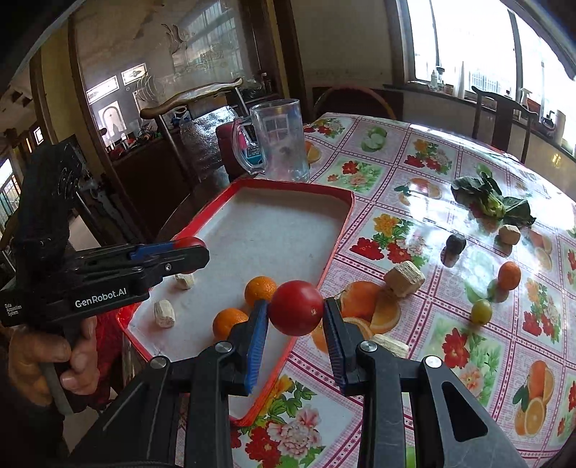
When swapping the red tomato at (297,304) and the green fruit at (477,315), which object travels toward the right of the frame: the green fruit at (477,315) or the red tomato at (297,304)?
the red tomato
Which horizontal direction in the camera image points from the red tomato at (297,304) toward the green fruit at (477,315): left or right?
right
